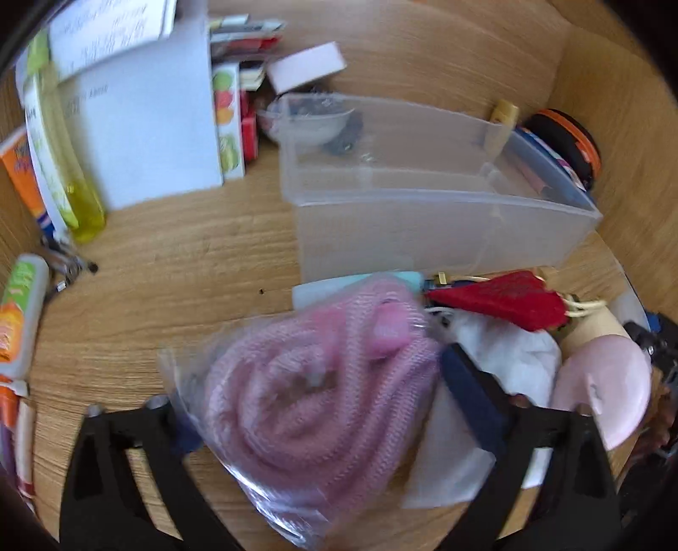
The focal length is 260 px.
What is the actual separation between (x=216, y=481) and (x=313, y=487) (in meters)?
0.053

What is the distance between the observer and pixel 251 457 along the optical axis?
76 mm

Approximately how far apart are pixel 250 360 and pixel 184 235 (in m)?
0.132

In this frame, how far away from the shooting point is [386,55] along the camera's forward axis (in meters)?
0.243

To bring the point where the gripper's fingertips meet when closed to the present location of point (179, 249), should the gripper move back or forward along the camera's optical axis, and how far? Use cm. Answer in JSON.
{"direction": "forward", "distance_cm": 3.3}

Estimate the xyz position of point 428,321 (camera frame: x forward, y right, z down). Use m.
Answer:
(0.113, 0.040, 0.021)

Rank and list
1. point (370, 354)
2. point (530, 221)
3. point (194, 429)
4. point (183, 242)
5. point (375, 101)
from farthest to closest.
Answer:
point (375, 101) → point (183, 242) → point (530, 221) → point (370, 354) → point (194, 429)

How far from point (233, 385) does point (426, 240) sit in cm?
10.9

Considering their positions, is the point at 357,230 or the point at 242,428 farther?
the point at 357,230

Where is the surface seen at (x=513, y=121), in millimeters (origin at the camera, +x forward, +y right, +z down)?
(293, 276, -245)

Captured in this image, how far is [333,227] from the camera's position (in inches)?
4.22

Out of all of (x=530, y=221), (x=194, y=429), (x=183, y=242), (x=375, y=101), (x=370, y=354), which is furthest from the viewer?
(x=375, y=101)

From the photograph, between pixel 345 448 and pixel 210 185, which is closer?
pixel 345 448

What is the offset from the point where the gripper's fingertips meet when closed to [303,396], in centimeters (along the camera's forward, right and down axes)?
(-3.7, -1.4, 1.2)

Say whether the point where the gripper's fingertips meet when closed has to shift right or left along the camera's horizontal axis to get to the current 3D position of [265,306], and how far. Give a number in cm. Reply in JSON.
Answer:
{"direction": "left", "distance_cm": 4.3}

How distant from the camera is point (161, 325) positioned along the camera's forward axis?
128 millimetres

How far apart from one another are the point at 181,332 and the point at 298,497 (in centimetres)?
10.8

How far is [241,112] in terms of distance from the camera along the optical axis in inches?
7.05

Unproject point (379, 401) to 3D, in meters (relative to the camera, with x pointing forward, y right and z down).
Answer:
(0.094, 0.016, 0.049)

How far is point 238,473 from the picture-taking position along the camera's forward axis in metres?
0.071

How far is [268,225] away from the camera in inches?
7.35

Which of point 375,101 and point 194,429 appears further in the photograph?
point 375,101

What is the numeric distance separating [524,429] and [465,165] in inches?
11.79

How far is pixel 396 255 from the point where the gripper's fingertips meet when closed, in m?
0.054

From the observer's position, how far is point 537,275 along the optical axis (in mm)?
192

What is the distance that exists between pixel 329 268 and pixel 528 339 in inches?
4.27

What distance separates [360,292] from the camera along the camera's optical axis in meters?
0.115
